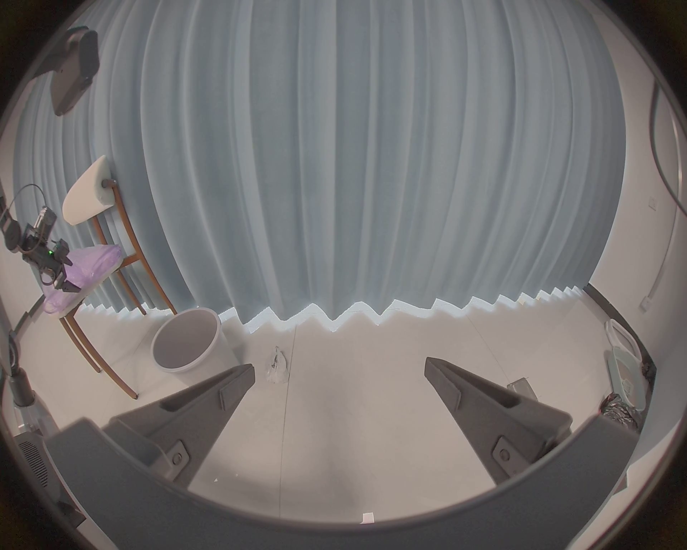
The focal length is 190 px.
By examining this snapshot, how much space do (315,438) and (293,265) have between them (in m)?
0.547

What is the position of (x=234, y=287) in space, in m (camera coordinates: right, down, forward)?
(-0.405, 0.044, 0.628)

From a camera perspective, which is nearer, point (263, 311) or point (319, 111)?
point (319, 111)

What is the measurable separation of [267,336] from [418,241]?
2.257 ft

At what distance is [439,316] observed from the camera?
79.6cm

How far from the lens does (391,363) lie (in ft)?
2.016

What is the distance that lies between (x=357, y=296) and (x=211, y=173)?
67.9cm

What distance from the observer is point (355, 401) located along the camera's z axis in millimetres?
503

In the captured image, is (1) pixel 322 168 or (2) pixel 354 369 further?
(2) pixel 354 369

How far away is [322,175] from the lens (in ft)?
1.516

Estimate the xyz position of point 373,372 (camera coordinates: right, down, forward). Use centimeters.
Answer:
(10.2, 33.0, 58.9)

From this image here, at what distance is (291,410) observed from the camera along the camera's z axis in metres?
0.474

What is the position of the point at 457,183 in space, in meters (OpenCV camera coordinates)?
(0.343, -0.279, 0.472)

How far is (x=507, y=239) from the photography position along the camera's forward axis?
0.568 meters

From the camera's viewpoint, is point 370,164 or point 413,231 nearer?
point 370,164

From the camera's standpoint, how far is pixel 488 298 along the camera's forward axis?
0.781 m

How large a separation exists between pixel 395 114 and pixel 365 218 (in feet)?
1.005

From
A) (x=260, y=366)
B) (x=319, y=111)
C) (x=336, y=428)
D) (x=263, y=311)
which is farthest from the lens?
(x=263, y=311)

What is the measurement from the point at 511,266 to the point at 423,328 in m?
0.486

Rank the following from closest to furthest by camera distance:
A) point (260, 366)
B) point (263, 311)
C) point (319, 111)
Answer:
point (319, 111) → point (260, 366) → point (263, 311)

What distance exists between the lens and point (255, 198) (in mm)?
469

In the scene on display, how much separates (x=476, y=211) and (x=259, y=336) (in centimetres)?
93.4

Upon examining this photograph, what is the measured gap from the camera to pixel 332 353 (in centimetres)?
65.1
